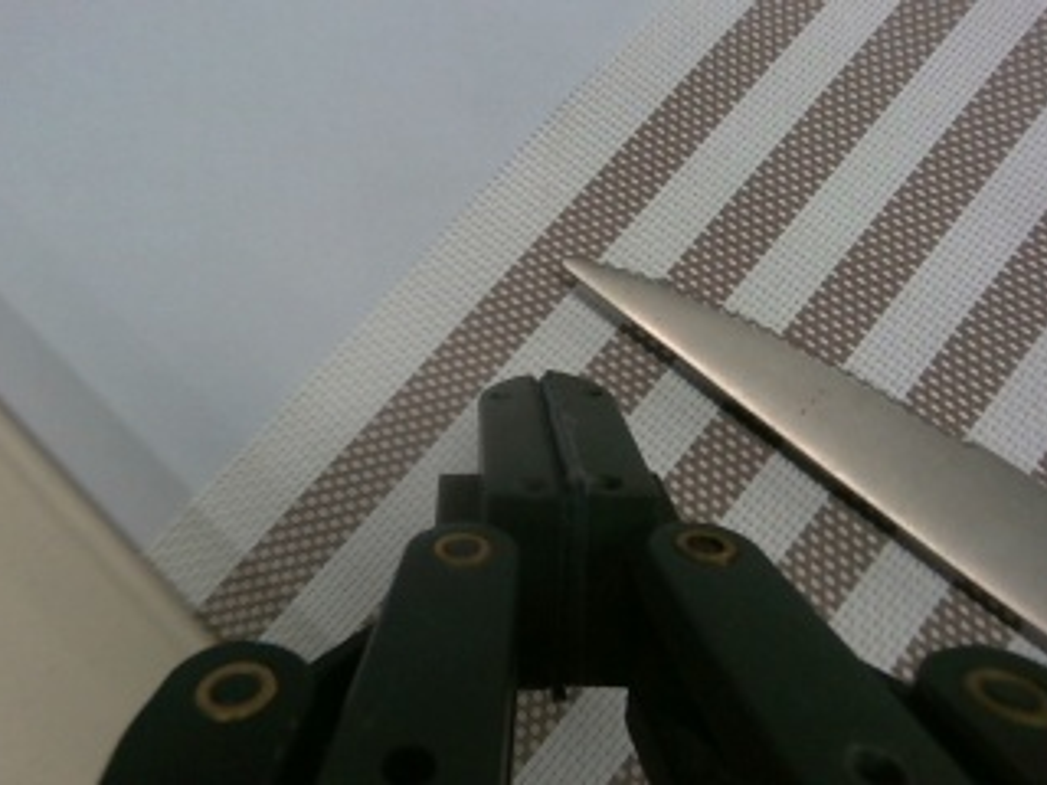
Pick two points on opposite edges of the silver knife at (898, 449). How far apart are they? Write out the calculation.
Real span ≈ 2.0 cm
Endpoints: (854, 508), (923, 417)
Span in the image = sqrt((923 - 854)^2 + (508 - 417)^2) = 114 px
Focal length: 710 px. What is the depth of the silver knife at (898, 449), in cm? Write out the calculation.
Depth = focal length * real span / span in the image = 710 * 2.0 / 114 = 12.5 cm
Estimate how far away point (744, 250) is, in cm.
12.9
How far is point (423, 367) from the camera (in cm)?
12.7
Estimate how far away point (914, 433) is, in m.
0.118
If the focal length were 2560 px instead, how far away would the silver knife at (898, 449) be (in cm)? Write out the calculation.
Depth = focal length * real span / span in the image = 2560 * 2.0 / 114 = 44.9 cm
